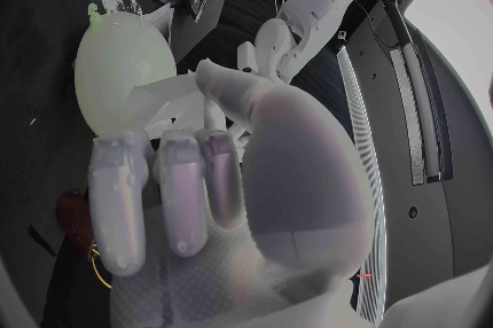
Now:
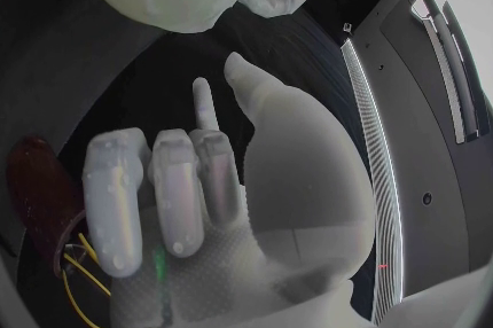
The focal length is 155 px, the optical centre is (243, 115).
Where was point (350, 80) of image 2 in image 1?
[344, 89]
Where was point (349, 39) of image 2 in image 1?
[344, 46]
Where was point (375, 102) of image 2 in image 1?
[367, 112]
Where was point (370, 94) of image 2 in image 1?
[363, 103]
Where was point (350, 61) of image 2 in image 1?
[344, 68]
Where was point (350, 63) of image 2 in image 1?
[344, 71]
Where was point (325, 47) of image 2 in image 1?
[317, 58]
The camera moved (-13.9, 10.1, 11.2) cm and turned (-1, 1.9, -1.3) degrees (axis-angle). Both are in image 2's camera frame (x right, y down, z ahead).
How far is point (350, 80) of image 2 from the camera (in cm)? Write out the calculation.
Match in image 1: (344, 89)
Lens distortion: too large to triangulate
Depth ≈ 199.6 cm
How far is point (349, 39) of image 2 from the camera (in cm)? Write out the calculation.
Match in image 1: (344, 46)
Lens distortion: too large to triangulate
Depth ≈ 237.2 cm
